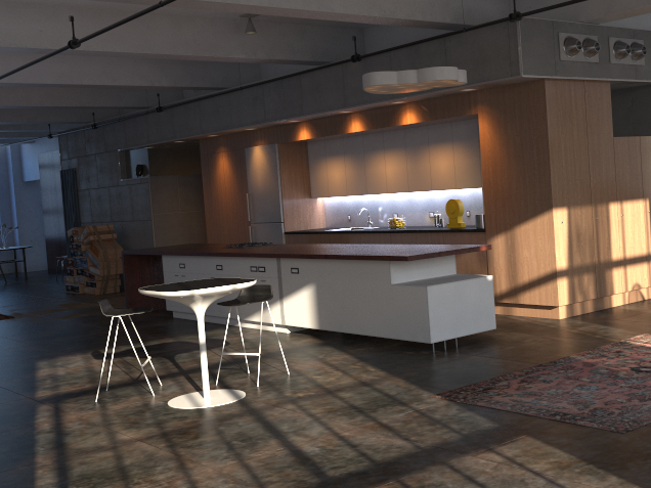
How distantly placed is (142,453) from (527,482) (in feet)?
8.63

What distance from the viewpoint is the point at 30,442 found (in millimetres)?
6718

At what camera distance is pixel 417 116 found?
11.6 m

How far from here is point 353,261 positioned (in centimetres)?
951

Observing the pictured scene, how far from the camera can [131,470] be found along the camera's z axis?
5.77m

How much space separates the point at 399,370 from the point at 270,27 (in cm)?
611

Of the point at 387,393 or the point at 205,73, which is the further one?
the point at 205,73

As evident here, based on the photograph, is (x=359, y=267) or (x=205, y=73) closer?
(x=359, y=267)

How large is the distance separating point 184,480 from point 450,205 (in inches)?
276

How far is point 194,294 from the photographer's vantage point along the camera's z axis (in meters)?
7.11

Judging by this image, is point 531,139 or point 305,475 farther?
point 531,139

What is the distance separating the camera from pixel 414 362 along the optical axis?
8327 mm

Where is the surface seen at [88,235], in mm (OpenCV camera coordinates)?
(-4452, -161, 17795)

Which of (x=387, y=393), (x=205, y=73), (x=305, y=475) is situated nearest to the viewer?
(x=305, y=475)

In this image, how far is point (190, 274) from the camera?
12.5 metres

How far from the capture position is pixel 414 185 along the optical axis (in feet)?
41.5

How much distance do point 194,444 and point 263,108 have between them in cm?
821

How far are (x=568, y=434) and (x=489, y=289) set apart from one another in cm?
360

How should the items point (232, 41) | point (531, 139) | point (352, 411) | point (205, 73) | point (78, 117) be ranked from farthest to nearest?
point (78, 117) > point (205, 73) > point (232, 41) > point (531, 139) > point (352, 411)

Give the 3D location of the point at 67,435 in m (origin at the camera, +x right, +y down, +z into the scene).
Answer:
(-1.85, 1.38, 6.82)

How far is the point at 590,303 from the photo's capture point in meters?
10.4

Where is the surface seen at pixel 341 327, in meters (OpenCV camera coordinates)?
(0.18, 0.90, 9.80)

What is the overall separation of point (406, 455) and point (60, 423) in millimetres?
3061
